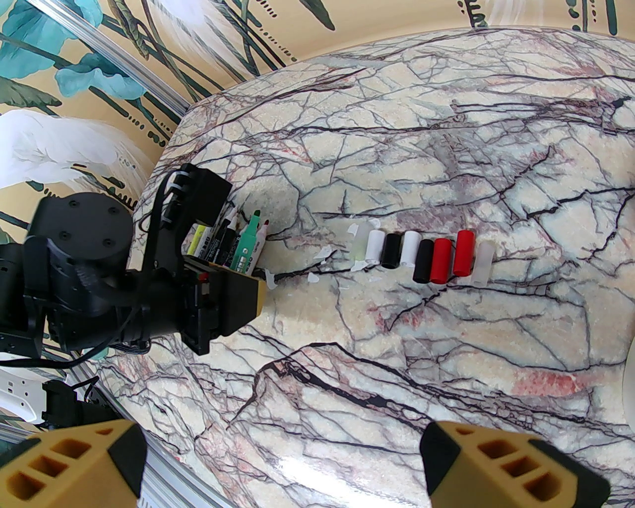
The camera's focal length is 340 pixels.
Can you measure the spot at pixel column 476, row 8 to the spot at pixel column 167, row 153 (m)?
0.735 m
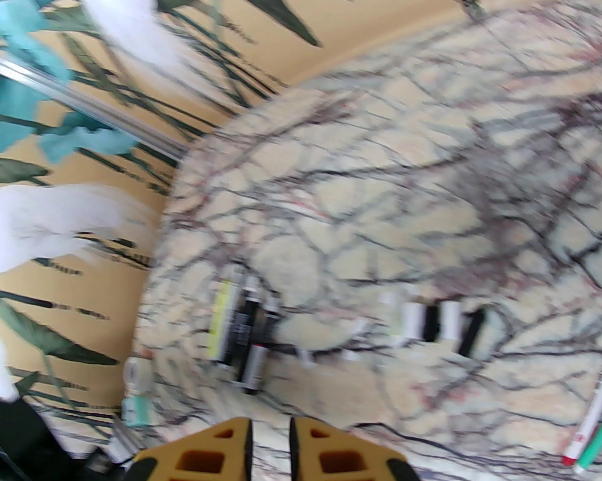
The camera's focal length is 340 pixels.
Can you measure the spot at pixel column 192, row 154 to the spot at pixel column 201, row 361 (m)?
0.496 m
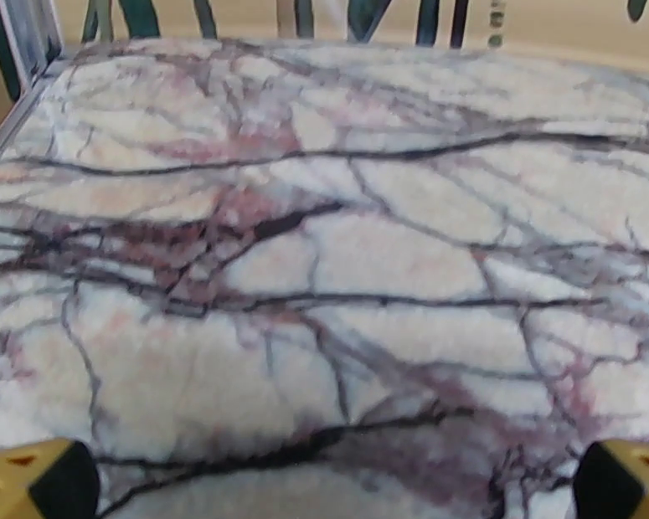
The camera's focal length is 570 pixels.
Can you measure the spot at pixel column 597, row 470 to the spot at pixel column 521, row 197 (m)?
0.225 m
